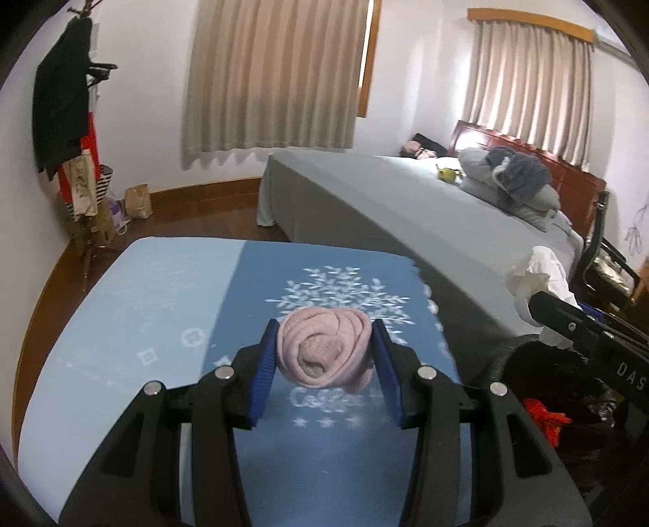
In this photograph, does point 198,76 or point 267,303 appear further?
point 198,76

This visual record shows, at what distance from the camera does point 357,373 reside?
0.343 feet

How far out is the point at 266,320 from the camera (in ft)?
1.042

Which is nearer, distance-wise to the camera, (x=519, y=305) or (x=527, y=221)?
(x=519, y=305)

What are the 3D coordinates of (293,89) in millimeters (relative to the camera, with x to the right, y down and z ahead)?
(-279, -1478, 1695)

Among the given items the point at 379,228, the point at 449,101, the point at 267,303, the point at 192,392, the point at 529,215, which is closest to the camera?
the point at 192,392

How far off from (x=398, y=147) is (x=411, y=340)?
292.1 centimetres

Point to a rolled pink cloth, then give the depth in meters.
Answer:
(325, 350), 0.097 meters

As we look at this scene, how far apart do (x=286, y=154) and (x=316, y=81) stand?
917mm

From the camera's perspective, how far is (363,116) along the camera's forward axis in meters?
2.245

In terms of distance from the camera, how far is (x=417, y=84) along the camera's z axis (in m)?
2.288

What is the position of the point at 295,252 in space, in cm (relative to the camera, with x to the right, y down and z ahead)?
(-5.7, -2.5, 45.4)

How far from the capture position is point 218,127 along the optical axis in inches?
62.75

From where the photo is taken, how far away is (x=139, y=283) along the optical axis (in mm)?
331

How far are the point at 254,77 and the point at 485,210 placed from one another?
6.195 ft

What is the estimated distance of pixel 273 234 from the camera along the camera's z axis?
1.592 m

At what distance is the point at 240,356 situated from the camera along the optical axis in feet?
0.285

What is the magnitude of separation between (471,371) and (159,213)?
7.468 feet
